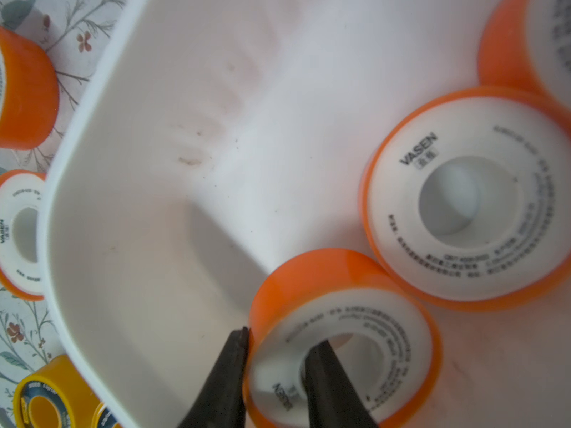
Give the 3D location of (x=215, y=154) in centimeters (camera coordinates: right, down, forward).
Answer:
(-3.7, -2.9, 12.3)

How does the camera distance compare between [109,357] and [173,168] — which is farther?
[173,168]

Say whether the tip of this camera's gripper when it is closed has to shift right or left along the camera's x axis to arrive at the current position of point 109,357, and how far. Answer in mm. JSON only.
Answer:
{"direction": "left", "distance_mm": 60}

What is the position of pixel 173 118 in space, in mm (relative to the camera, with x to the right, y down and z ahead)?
(-45, -35, 93)

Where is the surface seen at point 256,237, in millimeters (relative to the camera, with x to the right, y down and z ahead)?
(-16, 12, 129)

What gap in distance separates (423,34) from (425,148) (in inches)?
2.09

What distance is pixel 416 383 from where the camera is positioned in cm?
9.0

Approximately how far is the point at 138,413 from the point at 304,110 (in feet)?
0.42

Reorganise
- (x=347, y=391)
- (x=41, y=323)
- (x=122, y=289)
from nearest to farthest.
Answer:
1. (x=347, y=391)
2. (x=122, y=289)
3. (x=41, y=323)

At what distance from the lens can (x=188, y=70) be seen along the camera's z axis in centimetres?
8.5

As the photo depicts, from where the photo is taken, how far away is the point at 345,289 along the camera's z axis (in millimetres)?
74

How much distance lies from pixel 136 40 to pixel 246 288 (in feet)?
0.36

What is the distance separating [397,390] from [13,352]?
27.6 cm

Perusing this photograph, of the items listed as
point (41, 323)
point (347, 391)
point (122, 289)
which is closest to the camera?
point (347, 391)

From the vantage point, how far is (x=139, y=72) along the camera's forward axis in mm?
71

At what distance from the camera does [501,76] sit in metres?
0.09

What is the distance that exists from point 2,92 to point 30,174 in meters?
0.04

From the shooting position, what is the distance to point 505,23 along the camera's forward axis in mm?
85

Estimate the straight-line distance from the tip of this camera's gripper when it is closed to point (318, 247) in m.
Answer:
0.05

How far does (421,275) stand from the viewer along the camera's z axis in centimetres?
9.4

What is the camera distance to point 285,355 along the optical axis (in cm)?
7.6

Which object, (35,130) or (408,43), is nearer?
(408,43)

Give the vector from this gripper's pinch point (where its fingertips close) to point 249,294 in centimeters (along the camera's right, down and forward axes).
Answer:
(-1.7, -0.8, 3.6)

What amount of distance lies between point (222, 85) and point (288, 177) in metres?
0.05

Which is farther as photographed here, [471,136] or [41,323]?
[41,323]

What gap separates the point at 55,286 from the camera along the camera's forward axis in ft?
0.26

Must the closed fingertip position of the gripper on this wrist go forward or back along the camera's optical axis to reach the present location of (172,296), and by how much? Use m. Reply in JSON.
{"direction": "forward", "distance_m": 0.019}
